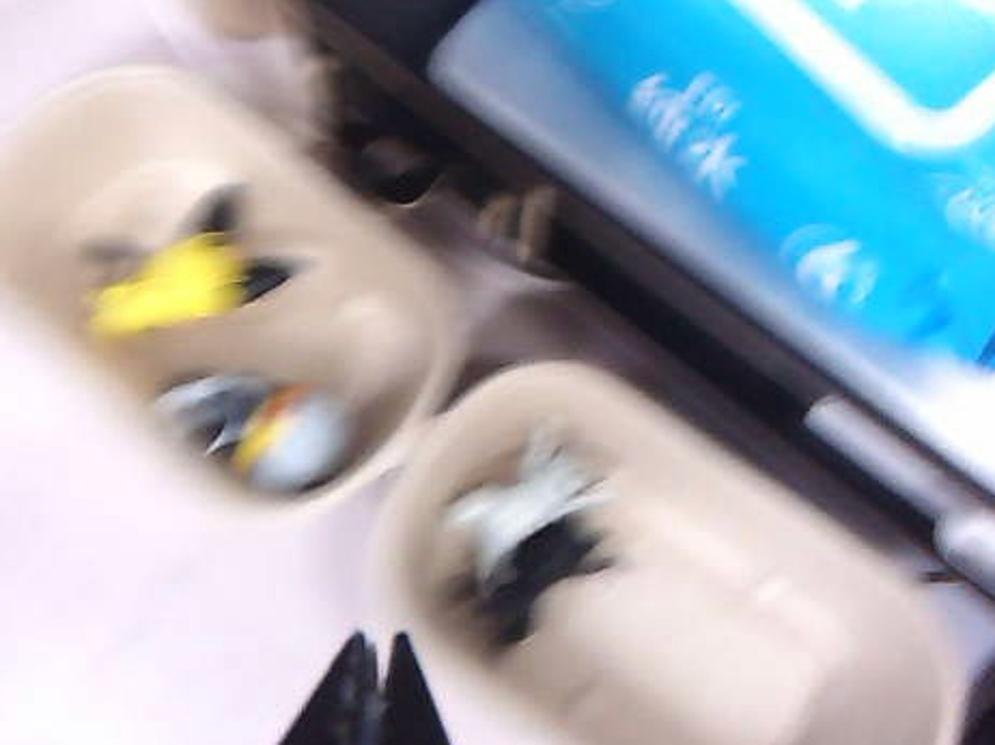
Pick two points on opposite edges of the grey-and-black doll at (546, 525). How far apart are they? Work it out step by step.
Physical size ≈ 6.5 cm
Opposite edges: (459, 592), (602, 484)
Size in pixels = √((602 − 459)² + (592 − 484)²) = 179 px
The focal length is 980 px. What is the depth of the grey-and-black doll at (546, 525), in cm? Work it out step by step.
Distance = focal length × physical size ÷ size in pixels = 980 × 6.5 ÷ 179 = 35.6 cm
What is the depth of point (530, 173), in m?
0.297
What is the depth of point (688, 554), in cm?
36.7
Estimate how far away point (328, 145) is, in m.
0.407
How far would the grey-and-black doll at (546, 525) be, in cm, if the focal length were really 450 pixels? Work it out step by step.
Distance = focal length × physical size ÷ size in pixels = 450 × 6.5 ÷ 179 = 16.3 cm
